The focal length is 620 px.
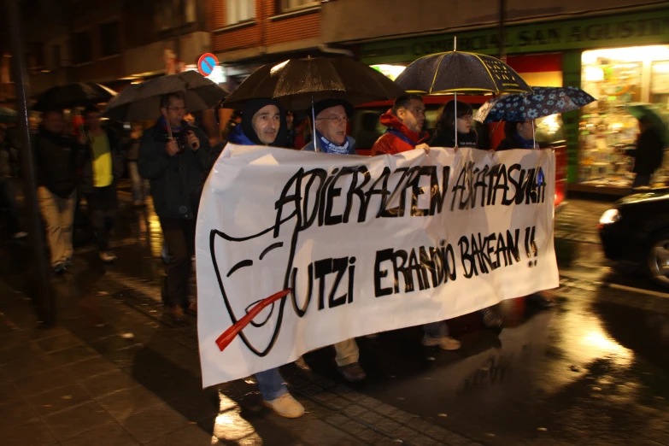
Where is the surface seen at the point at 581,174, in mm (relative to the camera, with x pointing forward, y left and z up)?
(14086, -5585, 1092)

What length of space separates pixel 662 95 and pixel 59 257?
11.6 metres

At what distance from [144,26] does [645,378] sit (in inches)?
1041

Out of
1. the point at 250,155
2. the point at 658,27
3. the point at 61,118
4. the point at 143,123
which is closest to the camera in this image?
the point at 250,155

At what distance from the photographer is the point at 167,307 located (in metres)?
6.02

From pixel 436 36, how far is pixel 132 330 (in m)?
13.0

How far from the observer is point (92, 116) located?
26.6 feet

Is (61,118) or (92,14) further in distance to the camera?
(92,14)

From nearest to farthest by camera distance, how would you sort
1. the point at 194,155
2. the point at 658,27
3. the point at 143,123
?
the point at 194,155 < the point at 658,27 < the point at 143,123

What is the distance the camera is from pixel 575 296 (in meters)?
6.39

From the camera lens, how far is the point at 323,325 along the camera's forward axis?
160 inches

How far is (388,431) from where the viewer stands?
366cm

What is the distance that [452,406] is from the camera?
13.1 feet

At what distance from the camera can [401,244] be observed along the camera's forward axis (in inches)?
178

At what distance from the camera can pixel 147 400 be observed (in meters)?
4.11

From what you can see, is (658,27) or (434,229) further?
(658,27)

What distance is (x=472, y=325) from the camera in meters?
5.59

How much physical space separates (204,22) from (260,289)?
71.7 feet

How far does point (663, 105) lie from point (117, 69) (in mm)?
24110

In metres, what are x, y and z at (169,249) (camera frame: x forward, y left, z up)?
(5.52, 1.46, -0.23)

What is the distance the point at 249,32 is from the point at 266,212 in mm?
19121

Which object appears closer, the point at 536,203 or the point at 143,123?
the point at 536,203

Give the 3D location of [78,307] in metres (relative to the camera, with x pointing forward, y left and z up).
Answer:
(6.26, 2.58, -0.85)
